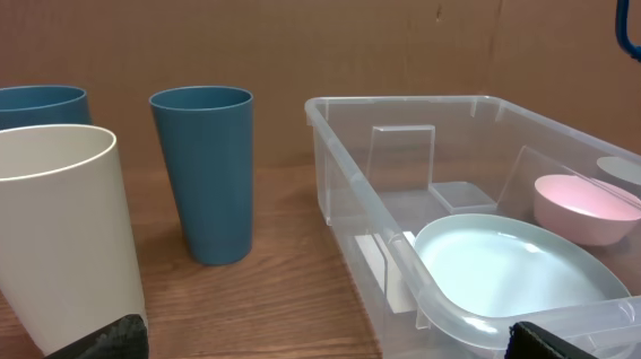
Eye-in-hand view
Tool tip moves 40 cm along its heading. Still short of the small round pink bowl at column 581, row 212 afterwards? no
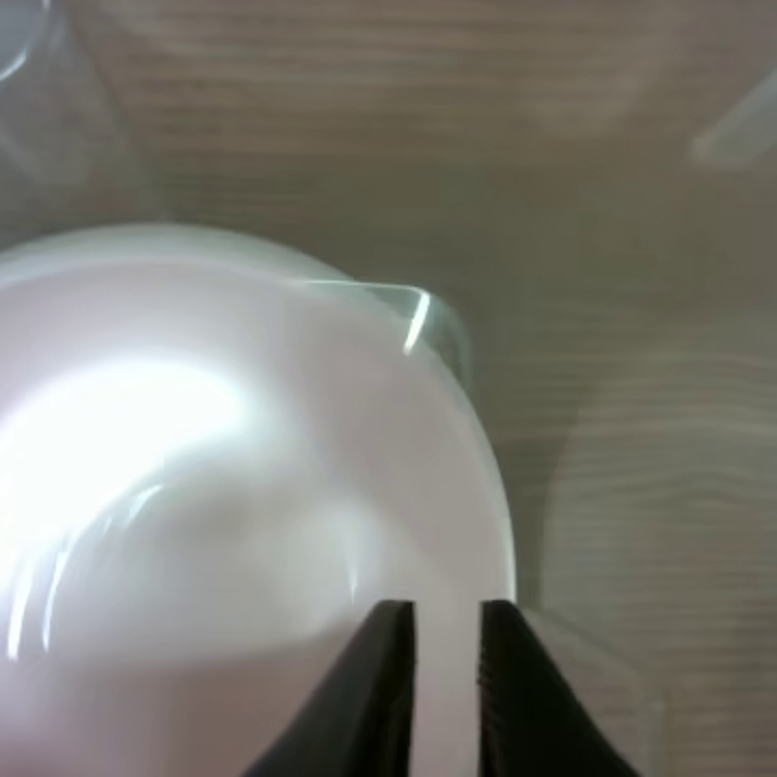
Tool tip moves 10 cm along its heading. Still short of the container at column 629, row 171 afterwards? yes
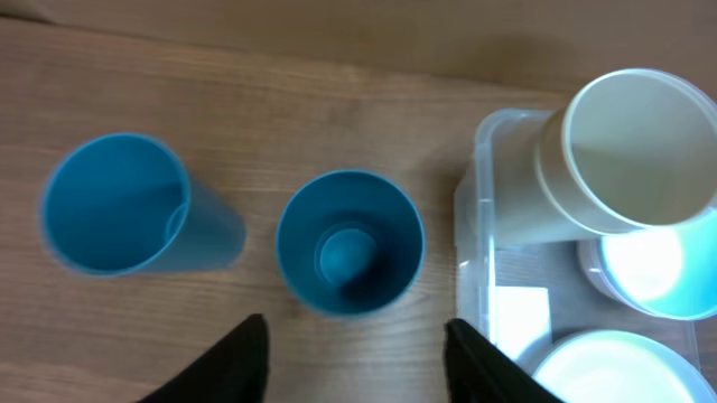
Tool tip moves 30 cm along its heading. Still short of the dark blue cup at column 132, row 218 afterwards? no
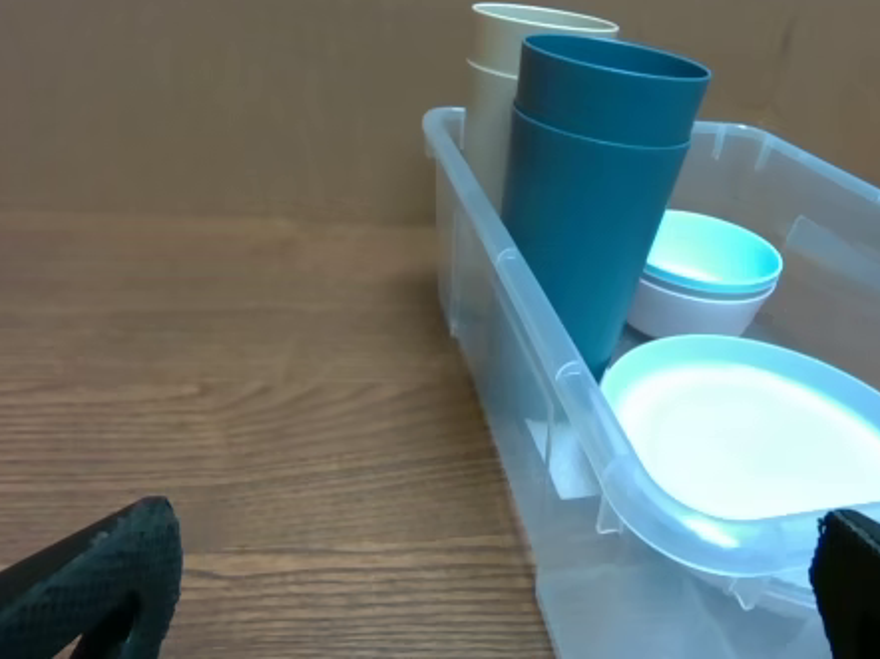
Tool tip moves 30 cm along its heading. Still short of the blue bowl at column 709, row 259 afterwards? yes
